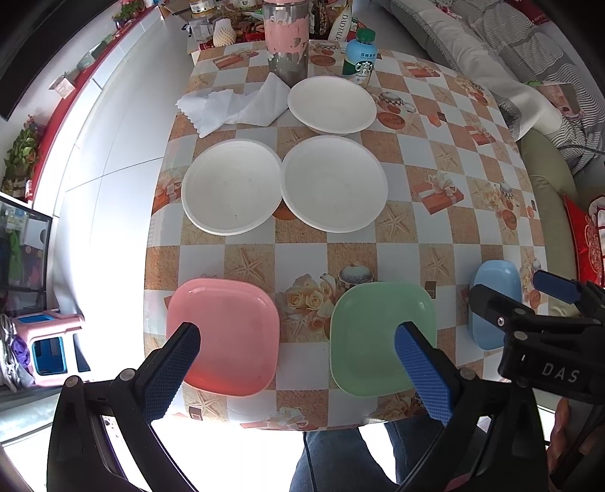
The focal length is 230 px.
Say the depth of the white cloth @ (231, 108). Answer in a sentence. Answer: The estimated depth of the white cloth @ (231, 108) from the camera is 13.2 inches.
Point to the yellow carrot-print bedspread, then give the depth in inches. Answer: The camera can't see the yellow carrot-print bedspread from here.
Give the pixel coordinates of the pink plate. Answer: (227, 337)
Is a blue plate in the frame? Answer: yes
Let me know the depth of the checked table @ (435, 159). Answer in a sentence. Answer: In camera coordinates, the checked table @ (435, 159) has a depth of 14.1 inches.
